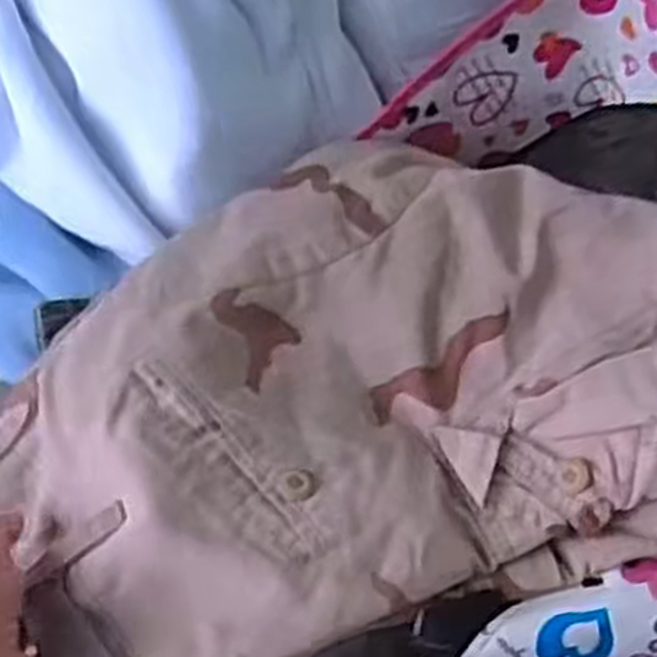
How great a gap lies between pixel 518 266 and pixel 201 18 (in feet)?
0.72

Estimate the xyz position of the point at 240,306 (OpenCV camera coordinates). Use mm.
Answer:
(-46, -11, 573)

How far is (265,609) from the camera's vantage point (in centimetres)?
48.9

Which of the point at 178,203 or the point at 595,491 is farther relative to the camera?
the point at 178,203

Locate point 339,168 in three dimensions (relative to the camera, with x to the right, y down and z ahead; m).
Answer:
(0.007, -0.092, 0.627)

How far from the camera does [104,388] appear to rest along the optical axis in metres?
0.54

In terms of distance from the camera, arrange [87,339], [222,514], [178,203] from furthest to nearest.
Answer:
[178,203], [87,339], [222,514]

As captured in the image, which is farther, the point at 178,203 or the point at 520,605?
the point at 178,203

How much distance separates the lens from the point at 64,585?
1.653ft

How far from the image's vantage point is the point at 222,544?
0.50 m

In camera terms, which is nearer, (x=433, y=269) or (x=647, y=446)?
(x=647, y=446)

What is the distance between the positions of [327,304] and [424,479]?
11.3 centimetres

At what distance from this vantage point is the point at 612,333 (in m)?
0.56

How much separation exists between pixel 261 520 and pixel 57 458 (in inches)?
4.56

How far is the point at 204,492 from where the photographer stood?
0.51 meters

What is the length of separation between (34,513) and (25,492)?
0.61 inches

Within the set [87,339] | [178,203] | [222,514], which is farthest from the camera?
[178,203]

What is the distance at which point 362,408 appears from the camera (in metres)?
0.58

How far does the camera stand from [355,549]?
512 mm

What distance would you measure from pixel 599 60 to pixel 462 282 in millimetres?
203

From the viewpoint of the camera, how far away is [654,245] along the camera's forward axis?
582 mm

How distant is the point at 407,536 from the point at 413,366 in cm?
10.4

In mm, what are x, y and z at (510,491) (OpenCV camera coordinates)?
(95, 85, 544)
